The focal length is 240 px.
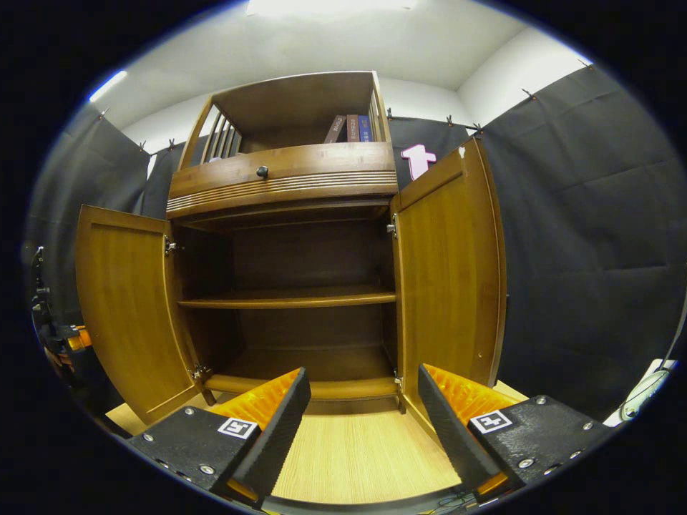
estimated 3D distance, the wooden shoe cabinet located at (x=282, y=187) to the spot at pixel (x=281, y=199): 26mm
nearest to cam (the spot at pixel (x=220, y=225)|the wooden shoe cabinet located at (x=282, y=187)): the wooden shoe cabinet located at (x=282, y=187)
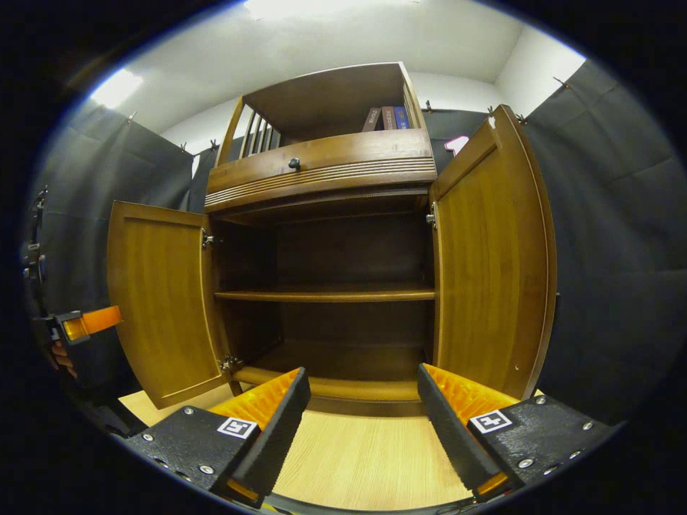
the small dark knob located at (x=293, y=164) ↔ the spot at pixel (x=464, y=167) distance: 292mm
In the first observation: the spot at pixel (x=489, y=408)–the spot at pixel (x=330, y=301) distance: 363mm
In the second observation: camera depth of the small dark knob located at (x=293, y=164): 381mm
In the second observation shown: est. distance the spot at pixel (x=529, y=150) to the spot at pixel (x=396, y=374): 555mm
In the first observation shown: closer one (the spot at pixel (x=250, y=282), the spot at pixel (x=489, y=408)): the spot at pixel (x=489, y=408)
